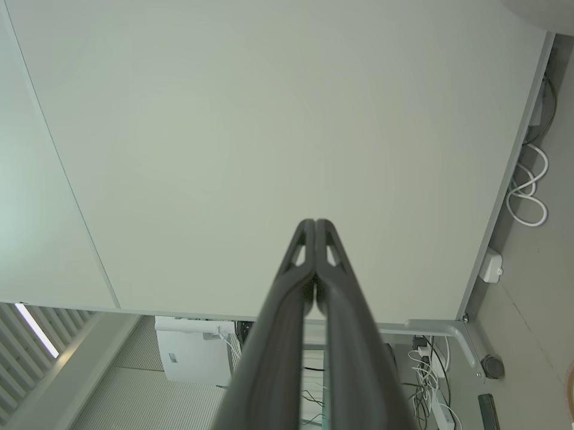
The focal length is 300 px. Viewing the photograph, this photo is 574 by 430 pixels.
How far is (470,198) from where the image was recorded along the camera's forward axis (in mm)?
700

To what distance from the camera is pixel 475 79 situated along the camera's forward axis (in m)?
0.57

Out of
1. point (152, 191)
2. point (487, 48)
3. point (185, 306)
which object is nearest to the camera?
point (487, 48)

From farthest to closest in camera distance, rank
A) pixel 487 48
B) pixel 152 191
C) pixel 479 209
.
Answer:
pixel 152 191 → pixel 479 209 → pixel 487 48

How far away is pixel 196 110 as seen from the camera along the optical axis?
68.5 cm

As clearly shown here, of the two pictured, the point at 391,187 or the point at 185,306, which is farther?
the point at 185,306

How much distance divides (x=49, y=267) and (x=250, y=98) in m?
0.87

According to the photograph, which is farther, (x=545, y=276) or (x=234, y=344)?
(x=234, y=344)

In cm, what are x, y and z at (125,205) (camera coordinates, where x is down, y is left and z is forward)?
(-2.6, 43.7, 83.9)

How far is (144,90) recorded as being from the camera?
0.68 metres

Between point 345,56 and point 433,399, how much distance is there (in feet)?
4.69

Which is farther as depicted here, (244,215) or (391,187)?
(244,215)

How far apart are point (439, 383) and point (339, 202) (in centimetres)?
104.9

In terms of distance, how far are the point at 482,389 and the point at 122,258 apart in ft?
3.96

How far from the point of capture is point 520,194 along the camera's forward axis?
688mm

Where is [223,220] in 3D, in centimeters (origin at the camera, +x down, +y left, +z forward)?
(1.5, 17.2, 82.9)

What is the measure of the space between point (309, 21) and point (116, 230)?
2.470 feet

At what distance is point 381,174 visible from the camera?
2.300 ft

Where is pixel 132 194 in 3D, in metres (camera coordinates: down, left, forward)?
(-0.054, 0.409, 0.820)

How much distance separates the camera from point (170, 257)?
91.9cm

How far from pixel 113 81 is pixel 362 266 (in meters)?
0.77

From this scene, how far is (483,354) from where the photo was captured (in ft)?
2.84

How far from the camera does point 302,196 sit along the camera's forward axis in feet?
2.50
